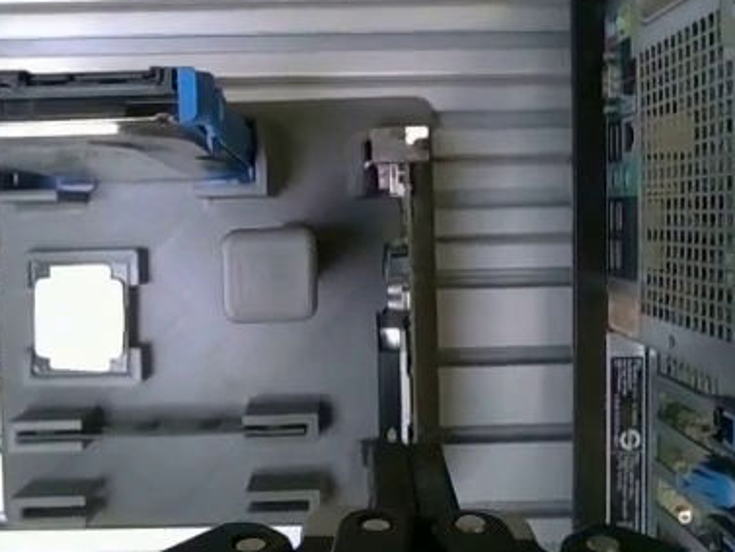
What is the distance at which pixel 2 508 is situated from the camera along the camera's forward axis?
0.390 meters

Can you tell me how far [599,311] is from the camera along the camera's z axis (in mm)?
371

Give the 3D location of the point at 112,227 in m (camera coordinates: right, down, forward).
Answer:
(-0.125, -0.024, 0.372)

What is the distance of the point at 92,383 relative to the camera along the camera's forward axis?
368 millimetres

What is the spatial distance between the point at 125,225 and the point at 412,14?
0.575 ft

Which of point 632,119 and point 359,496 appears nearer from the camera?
point 632,119

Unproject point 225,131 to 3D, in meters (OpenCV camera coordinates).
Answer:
(-0.049, -0.050, 0.262)

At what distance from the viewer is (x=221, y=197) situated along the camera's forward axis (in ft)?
1.192

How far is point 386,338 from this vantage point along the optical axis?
311 mm

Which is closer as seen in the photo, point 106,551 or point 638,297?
point 638,297

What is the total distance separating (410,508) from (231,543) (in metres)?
0.031

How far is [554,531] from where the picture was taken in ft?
1.306

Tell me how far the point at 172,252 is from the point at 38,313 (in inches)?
2.68

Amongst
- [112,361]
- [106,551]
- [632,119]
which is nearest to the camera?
[632,119]

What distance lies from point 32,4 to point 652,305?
32.5cm

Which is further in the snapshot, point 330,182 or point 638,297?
point 330,182

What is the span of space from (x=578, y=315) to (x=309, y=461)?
0.489ft

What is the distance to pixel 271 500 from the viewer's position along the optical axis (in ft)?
1.195

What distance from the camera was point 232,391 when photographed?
0.382 m

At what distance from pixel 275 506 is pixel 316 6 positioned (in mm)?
243

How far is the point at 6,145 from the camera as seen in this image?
0.243 meters

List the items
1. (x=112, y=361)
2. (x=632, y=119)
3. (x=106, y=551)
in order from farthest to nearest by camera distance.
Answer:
1. (x=106, y=551)
2. (x=112, y=361)
3. (x=632, y=119)

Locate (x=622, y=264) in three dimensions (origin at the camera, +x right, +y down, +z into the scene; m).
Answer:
(0.115, -0.006, 0.349)
